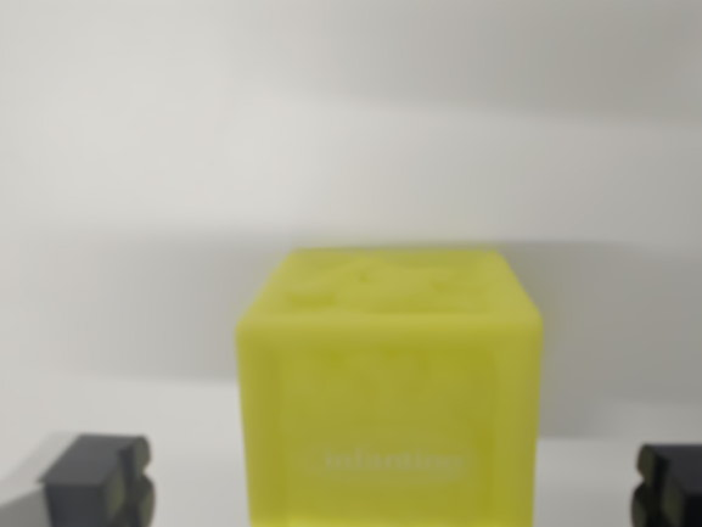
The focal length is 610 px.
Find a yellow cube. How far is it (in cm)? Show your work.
Location: (391, 362)
Edges: (243, 416), (537, 416)
Span in the image = 537 - 243 = 294 px
Real span: about 5.2 cm
Distance from the camera = focal length * real span / span in the image = 610 * 5.2 / 294 = 10.8 cm
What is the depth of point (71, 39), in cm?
14.4
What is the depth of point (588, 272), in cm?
15.5
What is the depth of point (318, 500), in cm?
11.3
